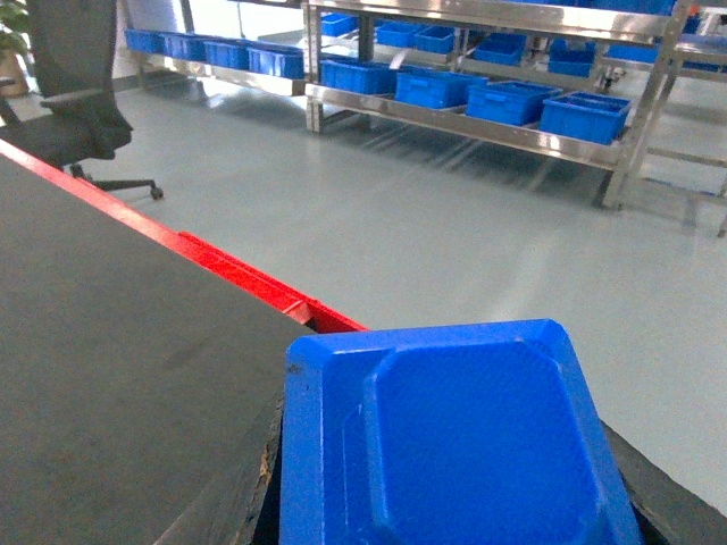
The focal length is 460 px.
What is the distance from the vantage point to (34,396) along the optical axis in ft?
1.223

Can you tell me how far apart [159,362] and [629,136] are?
251.5 cm

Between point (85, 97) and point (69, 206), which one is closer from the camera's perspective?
point (69, 206)

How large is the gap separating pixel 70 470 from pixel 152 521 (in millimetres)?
78

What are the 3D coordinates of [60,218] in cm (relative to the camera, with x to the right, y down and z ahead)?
(-42.4, -9.0, 62.1)

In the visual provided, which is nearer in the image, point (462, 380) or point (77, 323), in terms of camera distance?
point (462, 380)

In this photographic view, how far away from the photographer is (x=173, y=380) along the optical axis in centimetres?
39.1

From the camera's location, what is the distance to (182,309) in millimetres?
468

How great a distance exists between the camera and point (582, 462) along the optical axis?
6.3 cm

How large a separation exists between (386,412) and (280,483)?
19 mm

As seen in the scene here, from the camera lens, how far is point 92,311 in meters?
0.464

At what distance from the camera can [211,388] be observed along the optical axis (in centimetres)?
38.6

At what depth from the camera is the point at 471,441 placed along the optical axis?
2.56 inches

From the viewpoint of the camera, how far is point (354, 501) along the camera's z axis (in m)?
0.059

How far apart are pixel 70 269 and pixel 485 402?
1.923ft

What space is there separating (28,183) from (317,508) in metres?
0.848

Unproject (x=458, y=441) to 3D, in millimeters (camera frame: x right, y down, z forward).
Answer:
(12, 22, 65)

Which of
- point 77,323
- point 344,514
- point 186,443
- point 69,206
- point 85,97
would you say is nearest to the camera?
point 344,514

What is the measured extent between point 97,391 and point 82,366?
0.039 metres

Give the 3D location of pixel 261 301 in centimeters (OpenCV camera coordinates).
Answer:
(-11.6, 1.8, 47.9)

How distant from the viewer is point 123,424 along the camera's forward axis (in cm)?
35.5

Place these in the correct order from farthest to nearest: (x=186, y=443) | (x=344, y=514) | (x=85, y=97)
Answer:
(x=85, y=97), (x=186, y=443), (x=344, y=514)

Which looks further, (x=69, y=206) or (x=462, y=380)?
(x=69, y=206)
